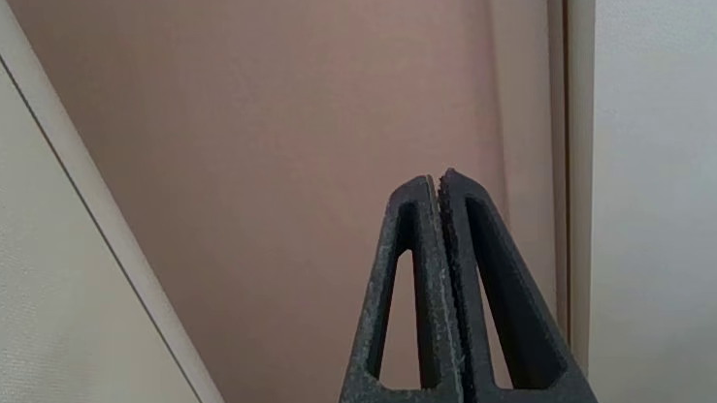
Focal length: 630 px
quick q: the pinkish-brown door frame panel located at x=264, y=110 farther from cam than the spot at pixel x=298, y=259? no
Please tell me the depth of the spot at pixel x=197, y=1 as seen from the camera. 40.0 cm
Tell me the distance from the viewpoint to the spot at pixel x=284, y=172. 46.8 cm
